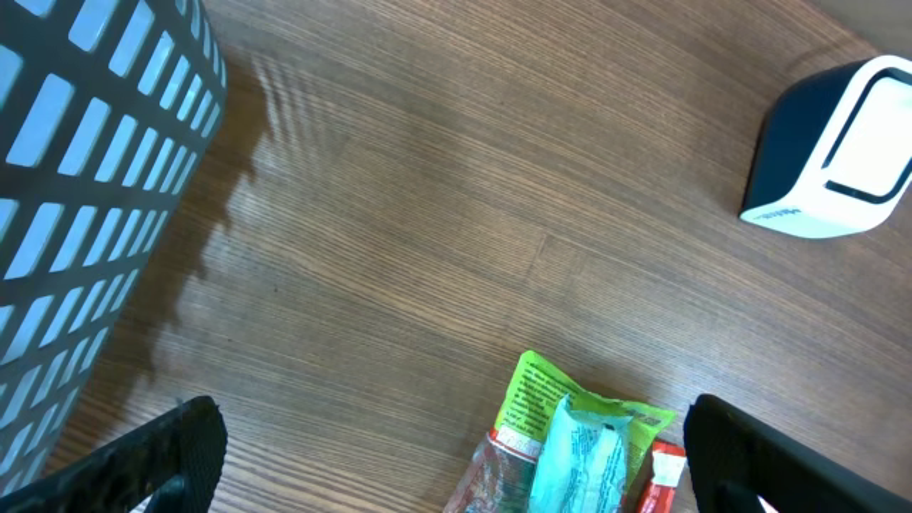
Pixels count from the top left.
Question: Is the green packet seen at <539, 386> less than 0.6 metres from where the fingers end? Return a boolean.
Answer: True

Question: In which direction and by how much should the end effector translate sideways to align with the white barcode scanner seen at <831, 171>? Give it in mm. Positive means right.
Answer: 263

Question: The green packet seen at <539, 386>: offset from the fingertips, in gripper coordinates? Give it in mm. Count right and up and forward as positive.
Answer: (59, -159, 189)

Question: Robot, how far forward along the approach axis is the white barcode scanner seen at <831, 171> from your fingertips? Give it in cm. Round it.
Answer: 25

